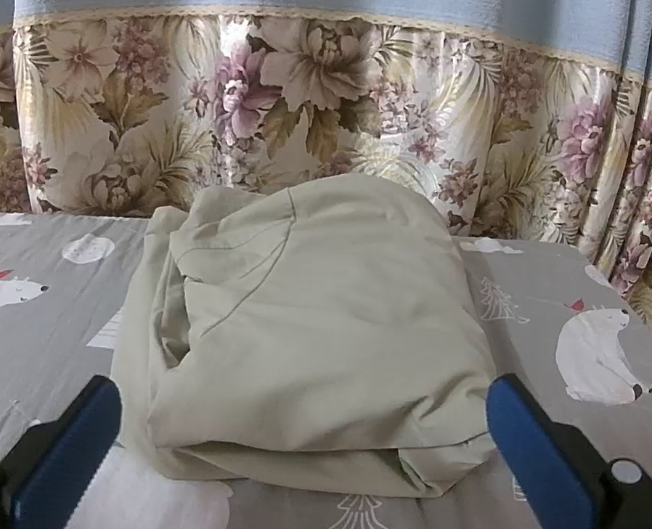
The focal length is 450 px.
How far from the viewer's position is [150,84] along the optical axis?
1.699 feet

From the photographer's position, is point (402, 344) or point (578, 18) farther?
point (578, 18)

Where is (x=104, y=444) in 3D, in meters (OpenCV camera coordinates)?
(-0.049, 0.041, 0.086)

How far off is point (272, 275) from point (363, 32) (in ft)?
1.251

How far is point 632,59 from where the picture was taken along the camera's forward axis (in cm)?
43.5

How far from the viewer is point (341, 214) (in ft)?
1.198

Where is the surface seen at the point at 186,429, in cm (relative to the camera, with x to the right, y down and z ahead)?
(-6.8, 8.3, 20.3)

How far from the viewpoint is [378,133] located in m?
0.571

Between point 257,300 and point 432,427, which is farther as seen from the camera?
point 257,300

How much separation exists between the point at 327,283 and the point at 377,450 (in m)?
0.107

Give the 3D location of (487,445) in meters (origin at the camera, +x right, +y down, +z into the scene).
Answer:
(0.081, 0.090, 0.200)

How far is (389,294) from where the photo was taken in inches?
10.64

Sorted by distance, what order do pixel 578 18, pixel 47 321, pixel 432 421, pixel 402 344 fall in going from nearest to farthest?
pixel 432 421, pixel 402 344, pixel 47 321, pixel 578 18

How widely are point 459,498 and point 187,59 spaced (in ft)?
1.798

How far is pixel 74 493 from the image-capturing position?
0.070 meters

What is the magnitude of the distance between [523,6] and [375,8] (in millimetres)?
206

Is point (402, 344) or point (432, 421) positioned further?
point (402, 344)

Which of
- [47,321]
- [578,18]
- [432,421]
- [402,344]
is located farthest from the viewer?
[578,18]

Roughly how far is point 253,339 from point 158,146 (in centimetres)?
43.3

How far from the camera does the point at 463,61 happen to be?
46.0 cm

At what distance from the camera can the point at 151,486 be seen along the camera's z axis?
21.7 cm

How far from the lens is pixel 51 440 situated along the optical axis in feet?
0.224

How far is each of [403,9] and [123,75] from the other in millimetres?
356
